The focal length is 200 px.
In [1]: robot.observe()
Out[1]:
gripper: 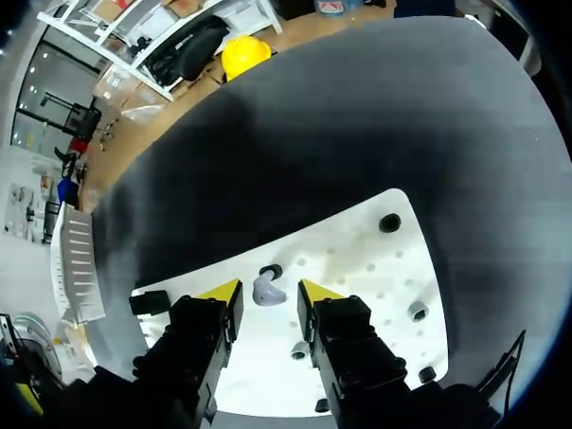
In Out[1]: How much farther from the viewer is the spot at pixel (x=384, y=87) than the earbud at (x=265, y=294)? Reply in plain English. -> Around 1.2 inches, I think.
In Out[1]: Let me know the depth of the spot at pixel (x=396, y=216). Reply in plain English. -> It's roughly 4.2 inches from the lens.
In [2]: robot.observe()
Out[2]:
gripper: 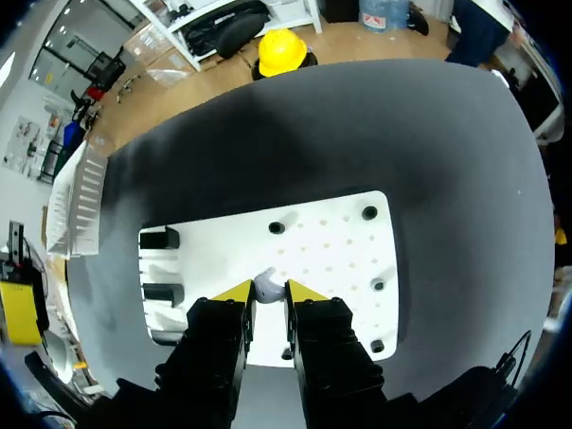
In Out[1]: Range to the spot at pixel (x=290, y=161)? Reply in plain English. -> 5.9 inches from the camera.
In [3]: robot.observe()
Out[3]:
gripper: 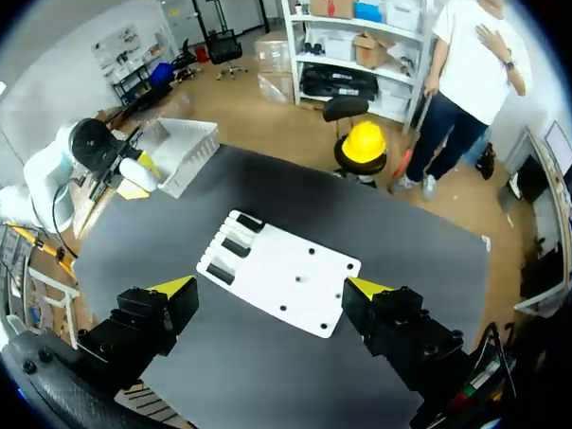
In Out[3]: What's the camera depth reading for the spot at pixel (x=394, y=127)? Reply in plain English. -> It's 64.1 inches away.
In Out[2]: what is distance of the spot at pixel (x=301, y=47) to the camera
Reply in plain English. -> Close to 25.5 inches.
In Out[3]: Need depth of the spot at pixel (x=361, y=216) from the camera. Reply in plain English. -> I'd say 16.5 inches.
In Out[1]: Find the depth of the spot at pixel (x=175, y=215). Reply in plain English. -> Approximately 7.1 inches.
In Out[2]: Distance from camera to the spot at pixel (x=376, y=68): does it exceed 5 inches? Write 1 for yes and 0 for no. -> 1
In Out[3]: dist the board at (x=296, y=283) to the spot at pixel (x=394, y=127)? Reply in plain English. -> Looks like 75.5 inches.
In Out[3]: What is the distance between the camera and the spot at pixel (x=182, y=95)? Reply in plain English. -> Estimated at 73.0 inches.
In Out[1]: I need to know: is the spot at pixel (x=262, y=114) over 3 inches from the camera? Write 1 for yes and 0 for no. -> 1
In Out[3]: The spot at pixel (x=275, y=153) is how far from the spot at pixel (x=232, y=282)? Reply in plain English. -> Around 54.1 inches.
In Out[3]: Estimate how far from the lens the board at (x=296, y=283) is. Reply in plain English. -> The depth is 14.1 inches.
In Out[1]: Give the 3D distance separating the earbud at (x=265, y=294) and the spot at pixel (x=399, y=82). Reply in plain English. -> Roughly 7.7 inches in a straight line.
